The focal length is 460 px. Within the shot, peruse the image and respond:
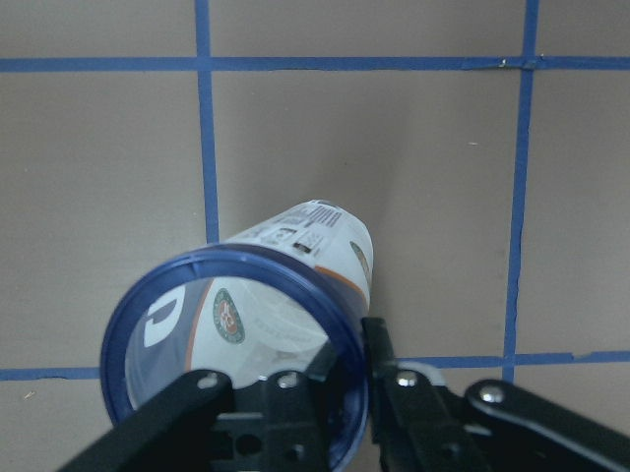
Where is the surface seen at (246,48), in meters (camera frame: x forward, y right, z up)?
(0.338, -0.056, 0.137)

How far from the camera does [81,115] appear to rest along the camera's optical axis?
34.1 centimetres

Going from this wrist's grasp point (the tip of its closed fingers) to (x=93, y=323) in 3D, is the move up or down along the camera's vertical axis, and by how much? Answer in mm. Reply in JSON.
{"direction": "down", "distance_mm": 32}

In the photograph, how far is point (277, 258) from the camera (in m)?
0.15

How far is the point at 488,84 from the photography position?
348 millimetres

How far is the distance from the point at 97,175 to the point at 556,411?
1.124ft

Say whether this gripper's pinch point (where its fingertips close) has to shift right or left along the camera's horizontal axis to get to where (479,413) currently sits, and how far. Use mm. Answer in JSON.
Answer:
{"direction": "right", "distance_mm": 23}

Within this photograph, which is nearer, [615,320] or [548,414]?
[548,414]

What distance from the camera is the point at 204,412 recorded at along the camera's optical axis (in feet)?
0.33

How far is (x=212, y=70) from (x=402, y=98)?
0.469 ft

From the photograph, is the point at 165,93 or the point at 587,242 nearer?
the point at 165,93

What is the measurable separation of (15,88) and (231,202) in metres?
0.18

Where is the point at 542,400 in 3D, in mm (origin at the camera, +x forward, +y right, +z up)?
(105, 50, -38)

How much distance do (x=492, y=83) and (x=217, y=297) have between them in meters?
0.27

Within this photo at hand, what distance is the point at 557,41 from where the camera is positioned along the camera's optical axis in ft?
1.13

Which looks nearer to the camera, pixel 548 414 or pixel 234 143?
pixel 548 414

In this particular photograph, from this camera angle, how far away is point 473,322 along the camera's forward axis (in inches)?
14.76

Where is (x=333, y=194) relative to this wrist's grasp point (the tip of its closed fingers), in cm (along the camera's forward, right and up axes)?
(19.7, -0.4, 7.0)

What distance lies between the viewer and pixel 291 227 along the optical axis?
211 mm

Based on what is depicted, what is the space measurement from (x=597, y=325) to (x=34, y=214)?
456 mm

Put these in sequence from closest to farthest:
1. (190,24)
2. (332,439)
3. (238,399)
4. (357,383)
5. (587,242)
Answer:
1. (332,439)
2. (238,399)
3. (357,383)
4. (190,24)
5. (587,242)

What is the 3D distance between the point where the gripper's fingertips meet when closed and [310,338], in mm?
23

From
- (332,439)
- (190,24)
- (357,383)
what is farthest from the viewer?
(190,24)

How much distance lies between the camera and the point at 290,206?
0.36m

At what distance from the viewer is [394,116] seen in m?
0.35

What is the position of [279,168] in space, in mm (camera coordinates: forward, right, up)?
(352, -34, 50)

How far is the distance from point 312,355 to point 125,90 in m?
0.27
